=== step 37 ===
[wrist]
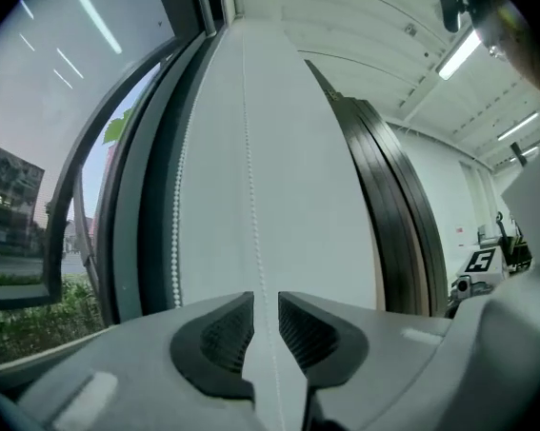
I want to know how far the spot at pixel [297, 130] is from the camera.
20.1 cm.
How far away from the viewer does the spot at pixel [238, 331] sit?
7.6 cm.
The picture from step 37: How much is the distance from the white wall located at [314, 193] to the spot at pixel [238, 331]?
16.4 cm.
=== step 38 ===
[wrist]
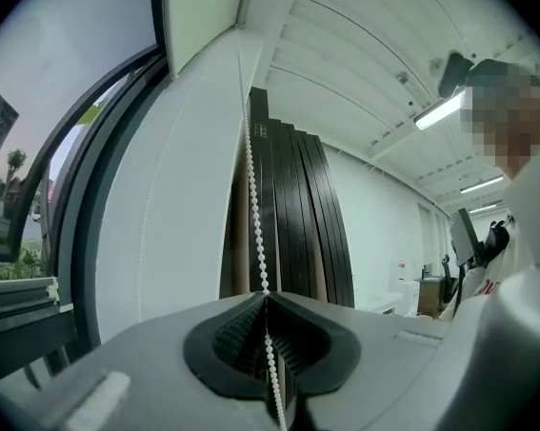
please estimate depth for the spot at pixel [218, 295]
21.6 cm.
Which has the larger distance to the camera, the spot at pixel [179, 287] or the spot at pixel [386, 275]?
The spot at pixel [386, 275].
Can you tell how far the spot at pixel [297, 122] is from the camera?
174.5 cm.
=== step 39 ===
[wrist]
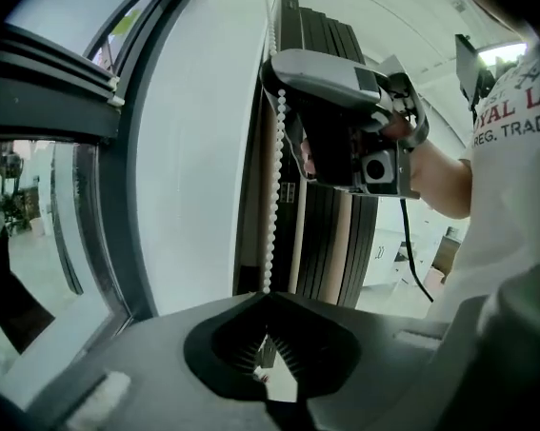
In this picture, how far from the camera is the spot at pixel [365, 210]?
50.6 cm.
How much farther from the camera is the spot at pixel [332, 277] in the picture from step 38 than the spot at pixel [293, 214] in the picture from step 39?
9.7 cm.
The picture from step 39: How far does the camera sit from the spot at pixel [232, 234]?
31.3 cm.
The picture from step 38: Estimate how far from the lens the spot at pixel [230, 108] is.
31.2 cm.
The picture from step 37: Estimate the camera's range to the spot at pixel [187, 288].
14.8 cm.
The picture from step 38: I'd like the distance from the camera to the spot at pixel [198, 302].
20.1 cm.
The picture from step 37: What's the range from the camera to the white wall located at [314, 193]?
17.8 cm.
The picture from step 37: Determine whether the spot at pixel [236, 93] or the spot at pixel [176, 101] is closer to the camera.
The spot at pixel [176, 101].
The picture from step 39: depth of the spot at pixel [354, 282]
58.2 cm.
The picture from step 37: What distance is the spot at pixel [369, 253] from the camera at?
16.1 cm.
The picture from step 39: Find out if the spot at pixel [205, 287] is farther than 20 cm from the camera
Yes.
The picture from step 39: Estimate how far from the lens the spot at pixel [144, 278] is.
30.9 cm.
